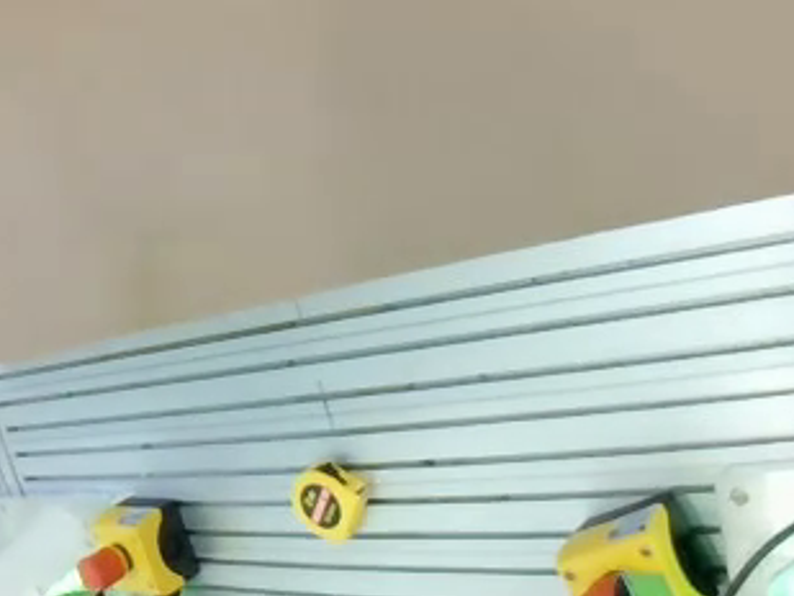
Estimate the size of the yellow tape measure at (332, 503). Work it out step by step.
Real size ~ 6.0 cm
Edge pixels: (296, 485), (362, 518)
Size in the image = sqrt((362 - 296)**2 + (518 - 485)**2) = 74 px
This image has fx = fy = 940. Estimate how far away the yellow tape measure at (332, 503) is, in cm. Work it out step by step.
Distance = focal length * real size / size in the image = 940 * 6.0 / 74 = 76.2 cm
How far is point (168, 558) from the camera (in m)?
0.846
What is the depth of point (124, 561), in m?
0.829
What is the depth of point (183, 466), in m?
0.841
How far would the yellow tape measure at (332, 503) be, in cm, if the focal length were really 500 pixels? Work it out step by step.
Distance = focal length * real size / size in the image = 500 * 6.0 / 74 = 40.5 cm
